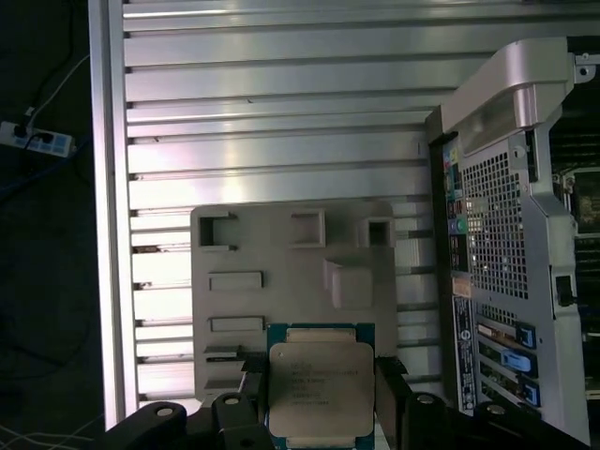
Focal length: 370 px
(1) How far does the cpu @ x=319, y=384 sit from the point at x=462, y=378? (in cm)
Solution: around 30.8 centimeters
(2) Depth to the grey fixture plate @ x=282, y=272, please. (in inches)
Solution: around 15.6 inches
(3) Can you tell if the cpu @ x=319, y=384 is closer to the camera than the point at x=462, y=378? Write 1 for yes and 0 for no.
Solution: 1
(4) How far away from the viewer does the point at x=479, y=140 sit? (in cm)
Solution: around 32.0 centimeters
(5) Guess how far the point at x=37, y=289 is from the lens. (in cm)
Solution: around 119.0 centimeters
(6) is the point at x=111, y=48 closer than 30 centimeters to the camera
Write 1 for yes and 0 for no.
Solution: 0
